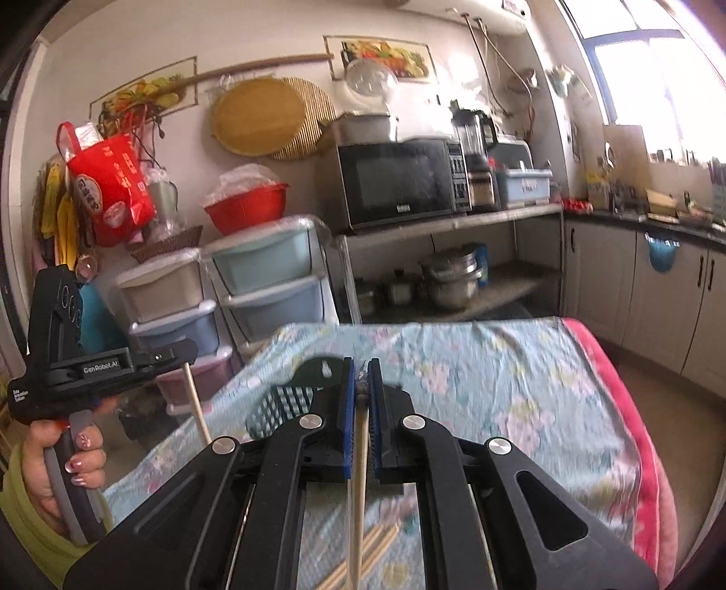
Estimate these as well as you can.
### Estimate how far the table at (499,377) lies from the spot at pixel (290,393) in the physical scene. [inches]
13.5

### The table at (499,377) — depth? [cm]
42.6

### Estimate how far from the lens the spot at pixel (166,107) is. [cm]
73.7

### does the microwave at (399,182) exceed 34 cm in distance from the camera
yes

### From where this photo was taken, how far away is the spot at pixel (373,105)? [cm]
102.4

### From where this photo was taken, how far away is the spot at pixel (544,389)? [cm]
36.5

